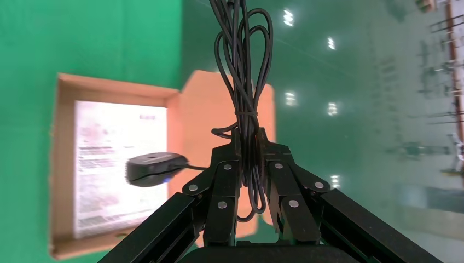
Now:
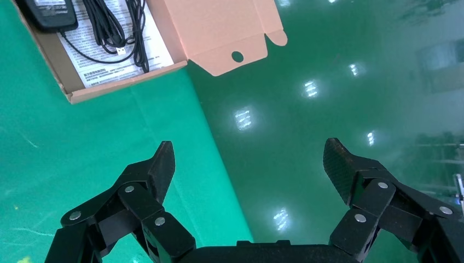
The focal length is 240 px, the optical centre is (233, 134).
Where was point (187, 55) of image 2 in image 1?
hidden
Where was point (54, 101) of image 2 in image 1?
[35, 248]
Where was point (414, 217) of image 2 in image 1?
on the gripper
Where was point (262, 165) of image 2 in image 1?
out of view
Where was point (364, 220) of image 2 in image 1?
on the gripper
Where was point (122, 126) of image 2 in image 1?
out of view
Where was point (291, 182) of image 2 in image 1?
out of view
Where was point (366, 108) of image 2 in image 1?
out of view
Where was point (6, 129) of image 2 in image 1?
out of view
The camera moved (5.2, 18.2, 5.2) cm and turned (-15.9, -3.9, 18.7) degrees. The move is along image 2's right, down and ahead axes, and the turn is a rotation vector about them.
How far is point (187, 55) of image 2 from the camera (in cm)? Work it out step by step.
In image 1: hidden, so can't triangulate
Depth by eye: about 39.2 cm
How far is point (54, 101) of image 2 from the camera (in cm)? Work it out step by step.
In image 1: (35, 248)
Lens distortion: small
Corrected for the turn = (35, 248) rotated by (15.9, 3.9, -18.7) degrees = (110, 217)
Shift in y = 217 - 101 = 116 px
Pixels from centre = 217 - 134 = 83 px
Depth = (focal length * move down - pixels from centre * move ahead) / shift = (240 * 18.2 - 83 * 5.2) / 116 = (4368 - 431.6) / 116 = 3936.4 / 116 = 33.9 cm
